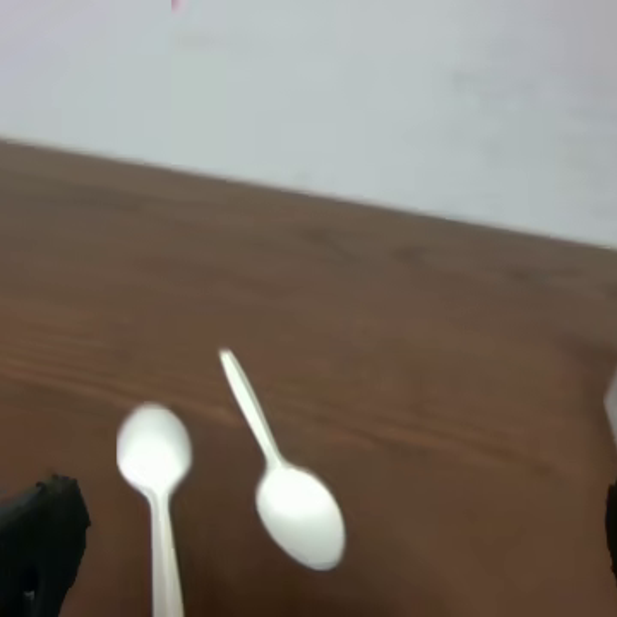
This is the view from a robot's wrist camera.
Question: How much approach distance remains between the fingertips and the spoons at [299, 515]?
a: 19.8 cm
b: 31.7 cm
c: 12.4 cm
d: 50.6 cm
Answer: c

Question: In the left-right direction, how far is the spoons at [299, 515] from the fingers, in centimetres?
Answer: left: 1.9 cm

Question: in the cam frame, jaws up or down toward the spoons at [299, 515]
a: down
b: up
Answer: a

